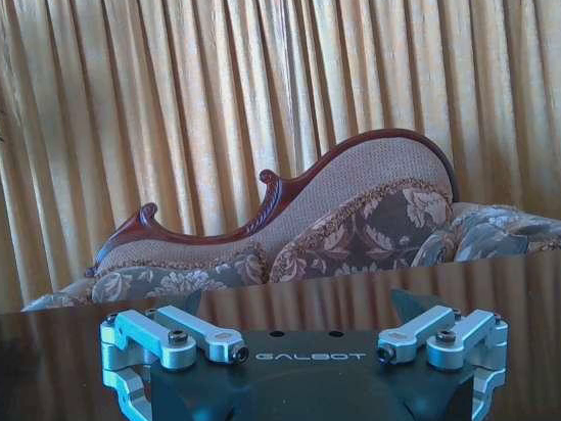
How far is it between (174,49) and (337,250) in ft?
5.08

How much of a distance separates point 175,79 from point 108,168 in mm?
660

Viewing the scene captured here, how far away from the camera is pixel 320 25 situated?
2.23m

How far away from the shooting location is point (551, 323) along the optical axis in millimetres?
372

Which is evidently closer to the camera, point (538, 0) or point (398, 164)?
point (398, 164)

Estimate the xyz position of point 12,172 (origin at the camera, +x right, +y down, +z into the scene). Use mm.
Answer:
(-1607, -231, 2363)

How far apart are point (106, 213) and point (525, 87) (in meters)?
2.54

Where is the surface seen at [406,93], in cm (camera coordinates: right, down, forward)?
(71.5, -66.7, 226.1)

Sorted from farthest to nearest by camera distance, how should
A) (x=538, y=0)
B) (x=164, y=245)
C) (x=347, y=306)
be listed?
(x=538, y=0) → (x=164, y=245) → (x=347, y=306)

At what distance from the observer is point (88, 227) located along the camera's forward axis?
7.946 feet

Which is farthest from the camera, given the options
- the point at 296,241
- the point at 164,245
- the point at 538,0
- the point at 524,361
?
the point at 538,0

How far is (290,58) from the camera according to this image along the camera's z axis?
7.300 feet

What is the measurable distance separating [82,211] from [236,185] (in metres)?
0.96

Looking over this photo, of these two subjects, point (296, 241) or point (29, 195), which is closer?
point (296, 241)

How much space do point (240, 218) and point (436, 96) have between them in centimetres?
131.6

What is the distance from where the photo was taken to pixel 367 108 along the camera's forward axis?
2284mm

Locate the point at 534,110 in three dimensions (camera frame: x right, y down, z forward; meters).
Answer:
(1.436, -0.563, 2.236)

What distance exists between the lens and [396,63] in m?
2.25

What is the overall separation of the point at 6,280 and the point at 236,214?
1.49 m

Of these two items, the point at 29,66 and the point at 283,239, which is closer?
the point at 283,239

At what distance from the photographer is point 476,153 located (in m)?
2.27

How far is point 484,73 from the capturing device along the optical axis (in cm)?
224.1

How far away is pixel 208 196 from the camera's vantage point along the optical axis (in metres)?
2.33
